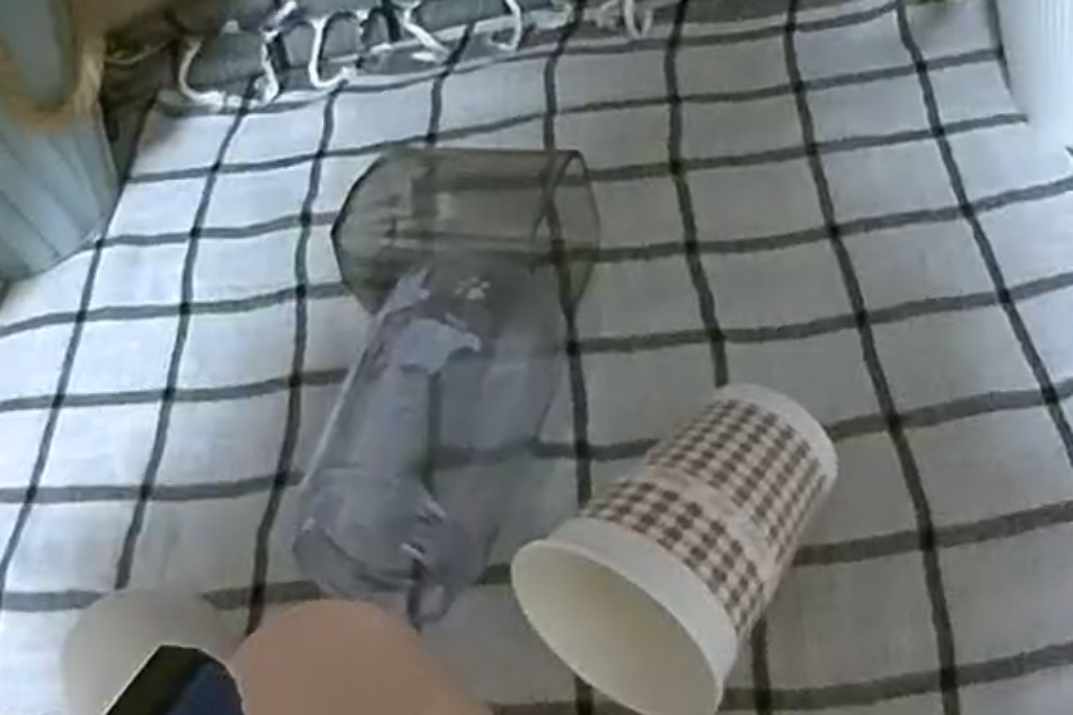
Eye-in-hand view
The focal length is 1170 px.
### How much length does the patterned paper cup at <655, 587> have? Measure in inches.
4.2

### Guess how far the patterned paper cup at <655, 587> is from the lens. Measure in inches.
12.1

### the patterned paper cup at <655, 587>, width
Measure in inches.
2.3

